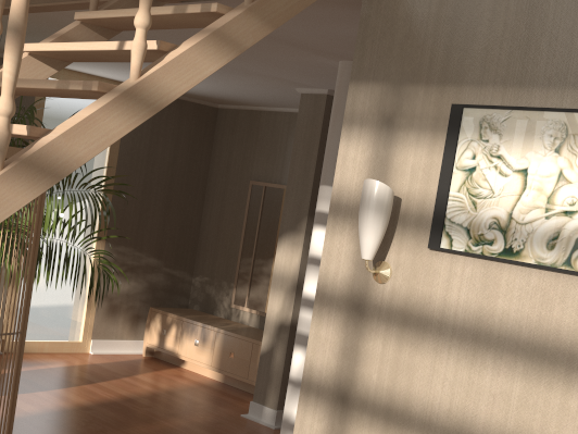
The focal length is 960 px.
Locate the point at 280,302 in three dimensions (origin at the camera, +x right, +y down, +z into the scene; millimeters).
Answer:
(-60, 614, 6874)

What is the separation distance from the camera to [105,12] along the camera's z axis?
144 inches

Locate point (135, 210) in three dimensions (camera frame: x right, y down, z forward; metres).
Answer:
(-1.38, -0.06, 8.60)

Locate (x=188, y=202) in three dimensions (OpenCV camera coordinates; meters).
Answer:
(-0.95, -0.13, 9.04)

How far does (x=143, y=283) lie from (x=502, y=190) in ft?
19.8

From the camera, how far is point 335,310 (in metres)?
3.55

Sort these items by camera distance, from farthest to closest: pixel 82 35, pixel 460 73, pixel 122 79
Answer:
pixel 122 79 > pixel 82 35 > pixel 460 73

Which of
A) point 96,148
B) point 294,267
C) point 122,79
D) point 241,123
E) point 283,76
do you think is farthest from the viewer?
point 241,123

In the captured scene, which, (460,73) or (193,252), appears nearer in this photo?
(460,73)

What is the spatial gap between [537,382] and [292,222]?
13.1 ft

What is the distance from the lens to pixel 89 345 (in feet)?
27.6

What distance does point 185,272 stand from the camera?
911cm

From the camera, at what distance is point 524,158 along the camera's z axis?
3.07m

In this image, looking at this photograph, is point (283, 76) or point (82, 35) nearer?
point (82, 35)

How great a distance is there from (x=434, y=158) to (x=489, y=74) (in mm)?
328

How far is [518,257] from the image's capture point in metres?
3.05

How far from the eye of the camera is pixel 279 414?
6.81 meters

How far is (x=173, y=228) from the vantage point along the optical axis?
894 centimetres

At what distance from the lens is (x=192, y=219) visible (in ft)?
29.9

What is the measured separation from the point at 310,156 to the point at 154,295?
2743 millimetres

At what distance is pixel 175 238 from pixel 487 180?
607 cm

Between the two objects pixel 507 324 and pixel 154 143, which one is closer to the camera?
pixel 507 324

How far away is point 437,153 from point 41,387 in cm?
442
